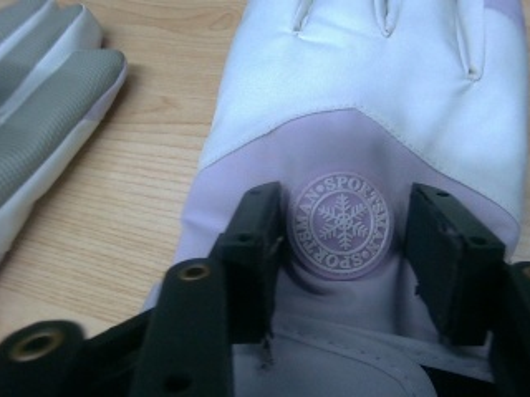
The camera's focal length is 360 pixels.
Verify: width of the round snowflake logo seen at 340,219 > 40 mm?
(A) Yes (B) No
B
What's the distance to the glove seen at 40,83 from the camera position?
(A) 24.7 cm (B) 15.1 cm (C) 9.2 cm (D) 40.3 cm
B
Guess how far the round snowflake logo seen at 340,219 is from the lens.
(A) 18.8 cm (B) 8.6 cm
B
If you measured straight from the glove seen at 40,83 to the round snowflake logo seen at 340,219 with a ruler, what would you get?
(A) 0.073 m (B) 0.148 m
B
